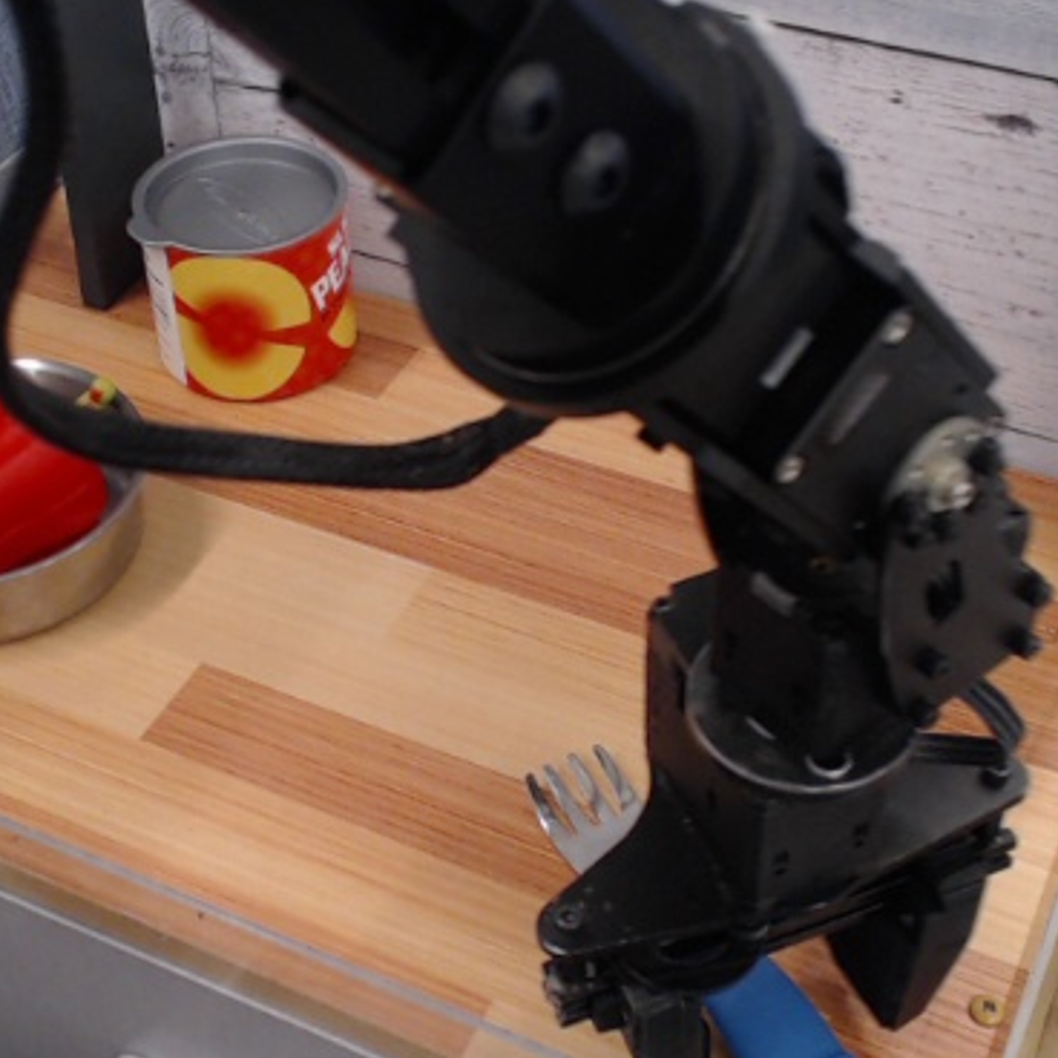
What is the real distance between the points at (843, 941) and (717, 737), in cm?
11.2
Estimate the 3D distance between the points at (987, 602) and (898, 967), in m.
0.116
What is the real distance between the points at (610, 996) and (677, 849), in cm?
3.2
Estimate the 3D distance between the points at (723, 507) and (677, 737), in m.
0.061
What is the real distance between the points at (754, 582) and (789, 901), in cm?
7.7
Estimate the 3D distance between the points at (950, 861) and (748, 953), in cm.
4.4
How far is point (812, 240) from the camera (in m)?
0.209
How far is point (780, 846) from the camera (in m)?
0.314
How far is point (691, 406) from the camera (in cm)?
21.2
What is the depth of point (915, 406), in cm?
23.3
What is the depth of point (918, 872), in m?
0.351
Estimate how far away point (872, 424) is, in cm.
22.9
